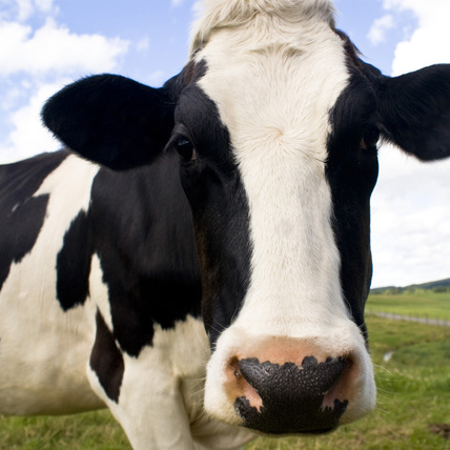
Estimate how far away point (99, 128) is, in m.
0.723
